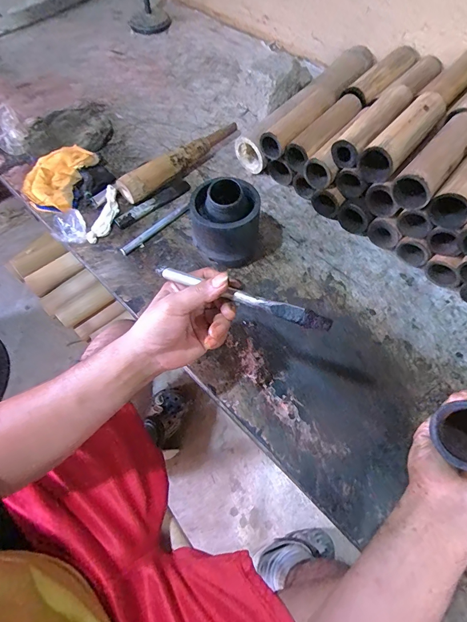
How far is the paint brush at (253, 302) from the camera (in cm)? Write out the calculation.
Edge pixels: (157, 273), (332, 325)
True size parallel to the image plane ≈ 18.7 cm
Apparent size = √((332 - 157)² + (325 - 273)²) = 183 px
Focal length ≈ 330 px
Distance = focal length · true size / apparent size = 330 · 18.7 / 183 = 33.7 cm
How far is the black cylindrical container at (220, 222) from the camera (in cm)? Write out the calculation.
Edge pixels: (225, 177), (225, 268)
True size parallel to the image plane ≈ 14.1 cm
Apparent size = 268 - 177 = 91 px
Distance = focal length · true size / apparent size = 330 · 14.1 / 91 = 51.1 cm
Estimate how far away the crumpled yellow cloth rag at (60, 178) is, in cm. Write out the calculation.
Edge pixels: (76, 145), (39, 209)
True size parallel to the image plane ≈ 14.2 cm
Apparent size = √((76 - 39)² + (209 - 145)²) = 74 px
Distance = focal length · true size / apparent size = 330 · 14.2 / 74 = 63.3 cm
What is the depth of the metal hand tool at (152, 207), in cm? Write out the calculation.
Edge pixels: (117, 225), (187, 182)
True size parallel to the image plane ≈ 15.2 cm
Apparent size = √((187 - 117)² + (225 - 182)²) = 82 px
Distance = focal length · true size / apparent size = 330 · 15.2 / 82 = 61.2 cm
